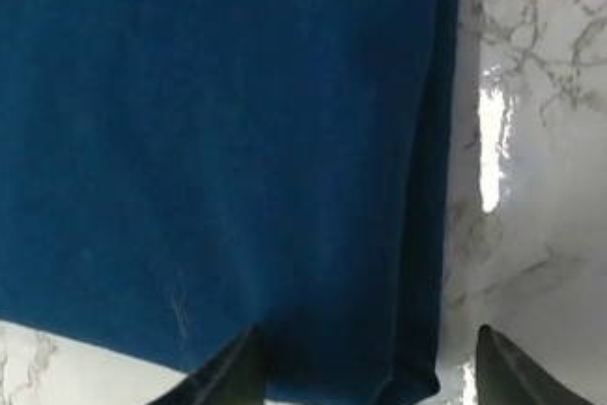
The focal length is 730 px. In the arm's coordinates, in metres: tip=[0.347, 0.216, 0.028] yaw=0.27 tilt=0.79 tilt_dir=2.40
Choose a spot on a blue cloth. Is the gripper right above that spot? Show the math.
Blue cloth: pixel (127, 45)
Where the gripper would land: (373, 347)
Offset right in the picture ≈ -0.063 m
Offset up in the picture ≈ 0.062 m
Picture right, in the arm's axes = (cos(yaw), sin(yaw)) = (cos(0.27), sin(0.27)) = (0.964, 0.267)
Picture up, in the arm's axes = (-sin(yaw), cos(yaw)) = (-0.267, 0.964)
Move = offset right × picture right + offset up × picture up = -0.063 × (0.964, 0.267) + 0.062 × (-0.267, 0.964) = (-0.077, 0.043) m
Goal = tip + move = (0.347, 0.216) + (-0.077, 0.043) = (0.270, 0.259) m
Length of the move = √((-0.077)² + 0.043²) = 0.088 m
Lined up (within 0.02 m)? 0.088 ≥ 0.02, so no
